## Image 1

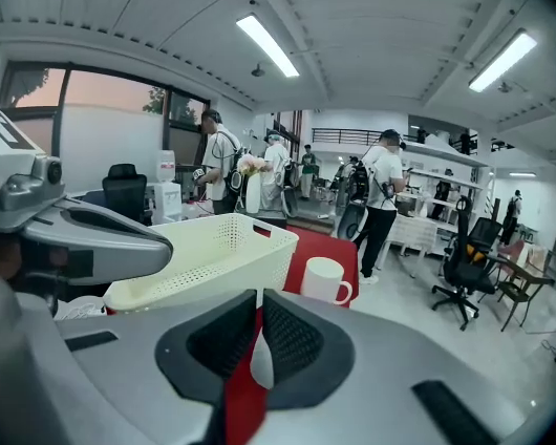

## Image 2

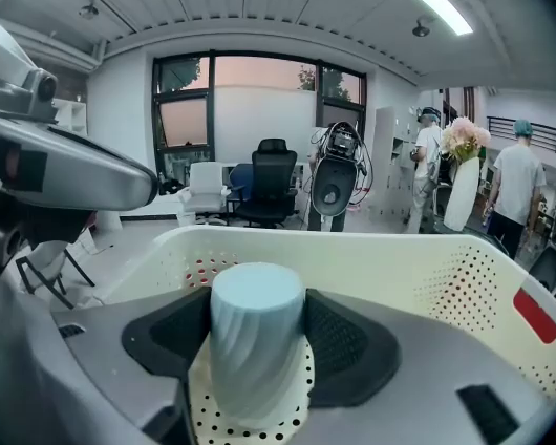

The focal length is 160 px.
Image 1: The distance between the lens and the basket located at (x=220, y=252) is 0.48 m.
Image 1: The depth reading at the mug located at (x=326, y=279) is 0.31 m.
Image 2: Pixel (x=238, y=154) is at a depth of 2.29 m.
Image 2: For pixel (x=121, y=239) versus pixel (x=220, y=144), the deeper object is pixel (x=220, y=144).
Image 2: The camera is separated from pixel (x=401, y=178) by 2.21 m.
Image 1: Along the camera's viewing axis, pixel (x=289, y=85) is 2.57 m out.
